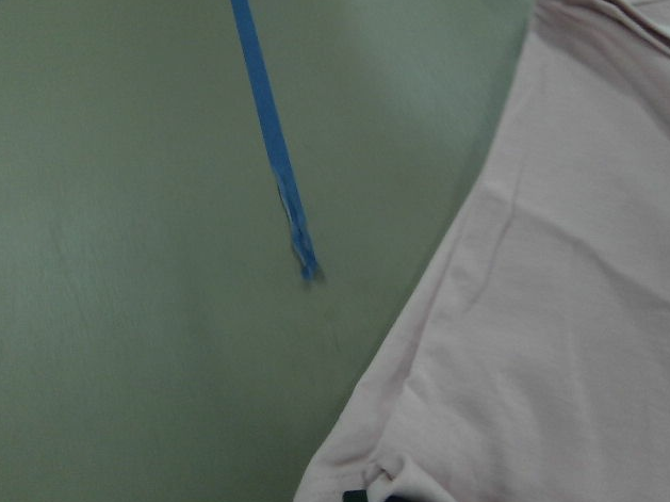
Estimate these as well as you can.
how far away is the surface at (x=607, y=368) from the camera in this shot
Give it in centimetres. 17.6
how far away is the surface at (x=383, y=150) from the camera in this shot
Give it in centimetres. 22.7
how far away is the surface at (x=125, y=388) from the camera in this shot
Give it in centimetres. 21.8
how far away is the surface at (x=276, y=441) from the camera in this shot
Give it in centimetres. 19.5
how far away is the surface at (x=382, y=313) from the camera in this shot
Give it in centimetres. 20.2
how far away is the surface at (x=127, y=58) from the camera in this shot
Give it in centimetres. 28.6
